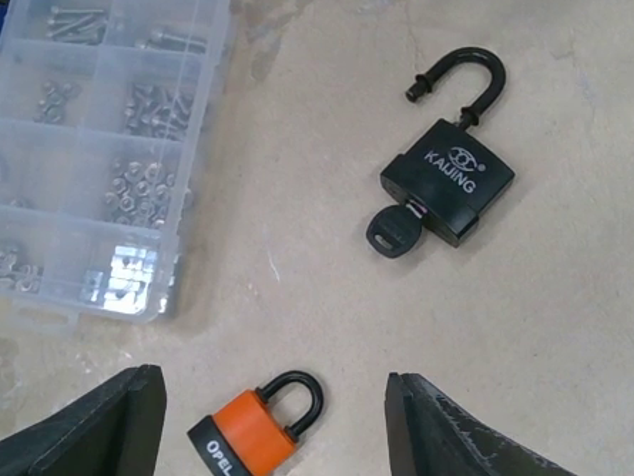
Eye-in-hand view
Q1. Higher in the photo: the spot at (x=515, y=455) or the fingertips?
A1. The fingertips are higher in the photo.

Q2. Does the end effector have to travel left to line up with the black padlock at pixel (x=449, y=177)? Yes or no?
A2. no

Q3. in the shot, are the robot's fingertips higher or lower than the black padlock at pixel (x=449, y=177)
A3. The robot's fingertips are lower in the shot.

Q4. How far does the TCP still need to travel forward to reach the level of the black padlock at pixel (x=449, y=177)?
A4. Roughly 17.3 cm ahead of the tips.

